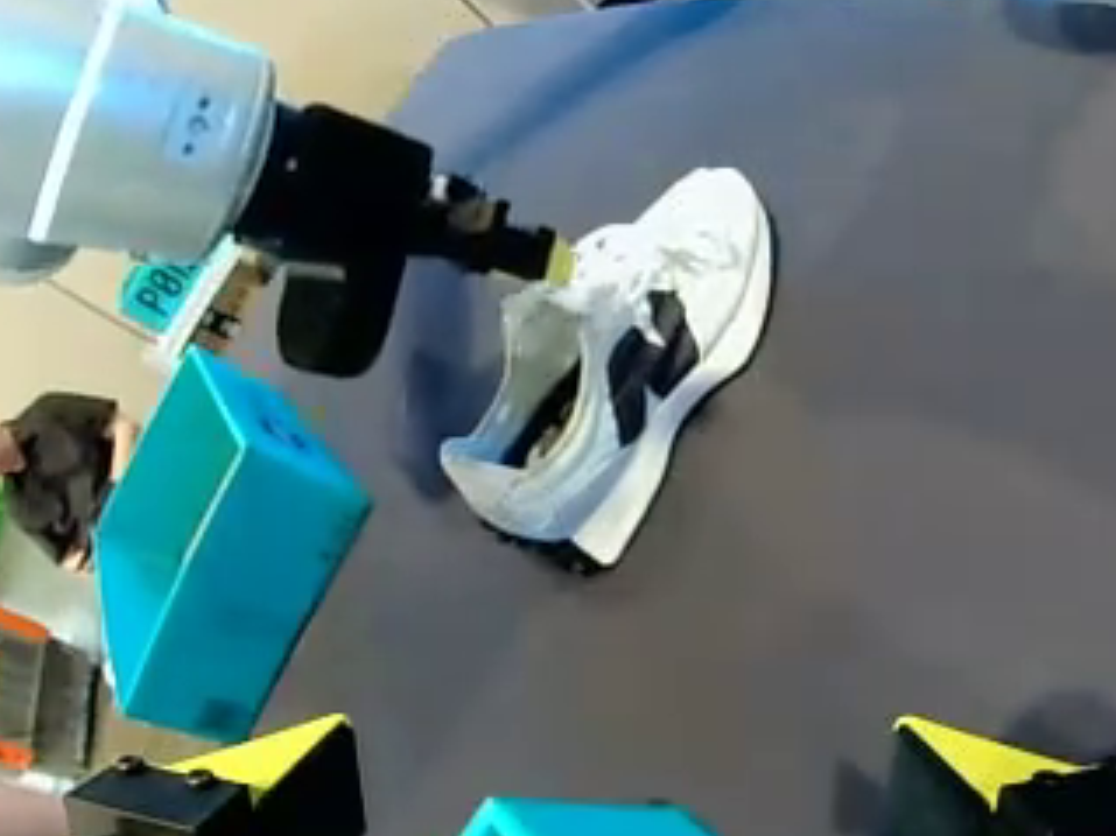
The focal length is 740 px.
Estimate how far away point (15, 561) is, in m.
4.043
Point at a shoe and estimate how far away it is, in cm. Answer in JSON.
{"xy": [613, 355], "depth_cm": 42.0}
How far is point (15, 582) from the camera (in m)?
3.938
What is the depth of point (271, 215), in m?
0.262
